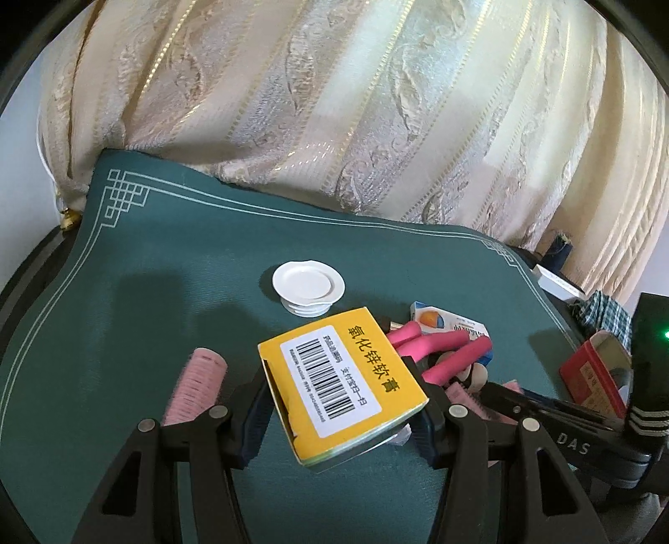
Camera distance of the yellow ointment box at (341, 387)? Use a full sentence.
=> From the viewpoint of this photo, the yellow ointment box at (341, 387) is 7.9 centimeters away.
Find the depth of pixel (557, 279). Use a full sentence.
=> The z-distance from the camera to pixel (557, 279) is 39.7 centimeters.
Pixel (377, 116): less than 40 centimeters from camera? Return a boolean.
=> true
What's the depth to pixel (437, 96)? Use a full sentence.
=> Relative to the camera, pixel (437, 96) sits at a depth of 24.5 centimeters.
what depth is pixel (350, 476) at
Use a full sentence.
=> Seen from the camera, pixel (350, 476) lies at a depth of 13.1 centimeters.
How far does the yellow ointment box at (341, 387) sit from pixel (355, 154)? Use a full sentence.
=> The segment joining pixel (355, 154) and the yellow ointment box at (341, 387) has a length of 31.5 centimeters.
